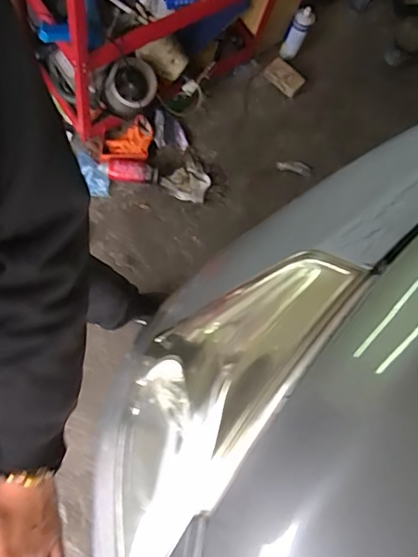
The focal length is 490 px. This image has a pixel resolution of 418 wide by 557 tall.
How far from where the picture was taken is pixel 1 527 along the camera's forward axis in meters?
0.40

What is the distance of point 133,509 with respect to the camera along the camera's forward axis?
76.5 cm

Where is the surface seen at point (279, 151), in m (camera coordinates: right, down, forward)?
(0.218, -0.414, 1.699)

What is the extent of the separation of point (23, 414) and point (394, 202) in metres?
0.55

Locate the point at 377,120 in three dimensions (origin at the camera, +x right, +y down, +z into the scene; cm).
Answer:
(57.6, -54.5, 185.8)

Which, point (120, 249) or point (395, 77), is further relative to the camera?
point (395, 77)

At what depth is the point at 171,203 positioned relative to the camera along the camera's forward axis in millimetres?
1590

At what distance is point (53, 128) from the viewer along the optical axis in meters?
0.32

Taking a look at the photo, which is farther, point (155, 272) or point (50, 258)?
point (155, 272)

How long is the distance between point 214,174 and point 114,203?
34.7 cm

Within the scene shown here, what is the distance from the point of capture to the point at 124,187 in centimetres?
155.8

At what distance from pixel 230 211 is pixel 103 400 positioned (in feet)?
2.35

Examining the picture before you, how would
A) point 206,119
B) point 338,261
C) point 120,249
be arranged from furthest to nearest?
point 206,119 > point 120,249 > point 338,261

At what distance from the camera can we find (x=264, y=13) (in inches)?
63.83

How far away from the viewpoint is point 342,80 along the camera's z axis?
1.89m

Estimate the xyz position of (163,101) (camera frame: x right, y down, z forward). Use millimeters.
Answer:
(-156, -556, 1586)

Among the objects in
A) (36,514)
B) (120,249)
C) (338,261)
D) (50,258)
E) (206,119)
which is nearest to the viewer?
(50,258)

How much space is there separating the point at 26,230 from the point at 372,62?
1892 mm

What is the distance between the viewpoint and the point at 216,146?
1764 mm

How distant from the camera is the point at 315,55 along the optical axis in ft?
6.19

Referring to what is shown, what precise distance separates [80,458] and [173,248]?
688mm

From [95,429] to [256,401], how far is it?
0.73 meters

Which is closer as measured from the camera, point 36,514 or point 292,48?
point 36,514
